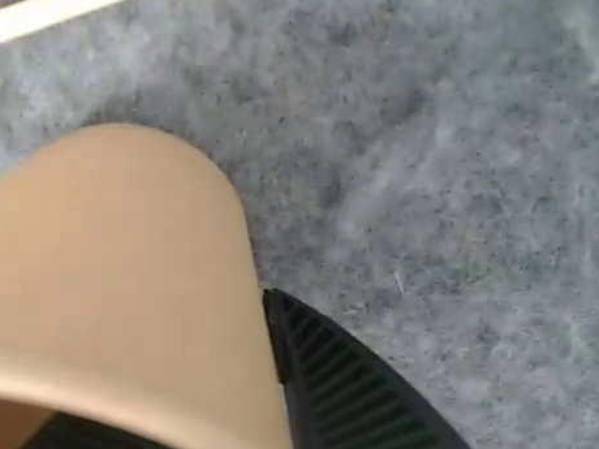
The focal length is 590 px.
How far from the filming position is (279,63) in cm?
12.1

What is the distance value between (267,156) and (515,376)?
8.0 cm

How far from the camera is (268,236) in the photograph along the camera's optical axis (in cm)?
13.2

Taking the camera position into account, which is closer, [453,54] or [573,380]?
[453,54]

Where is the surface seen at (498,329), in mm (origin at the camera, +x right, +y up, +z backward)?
(47, -25, -139)

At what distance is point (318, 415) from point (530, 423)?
7.9cm

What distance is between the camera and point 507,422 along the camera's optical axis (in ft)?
0.480

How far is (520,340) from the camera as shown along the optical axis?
14.0 centimetres

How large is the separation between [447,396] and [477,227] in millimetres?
43

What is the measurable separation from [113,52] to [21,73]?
0.020 m

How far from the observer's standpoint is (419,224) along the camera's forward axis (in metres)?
0.131

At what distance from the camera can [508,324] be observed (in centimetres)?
13.8

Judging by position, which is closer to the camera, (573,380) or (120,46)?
(120,46)

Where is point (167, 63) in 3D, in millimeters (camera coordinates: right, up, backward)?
(-27, 34, -121)

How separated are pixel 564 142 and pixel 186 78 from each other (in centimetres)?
8.1

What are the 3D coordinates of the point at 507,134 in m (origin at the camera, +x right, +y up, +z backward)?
(0.044, 0.019, -0.125)

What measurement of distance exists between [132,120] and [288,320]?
0.176 feet

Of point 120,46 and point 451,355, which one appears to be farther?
point 451,355

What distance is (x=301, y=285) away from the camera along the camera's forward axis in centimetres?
13.5

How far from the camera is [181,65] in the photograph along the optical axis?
0.398 feet

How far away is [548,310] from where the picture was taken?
0.137m
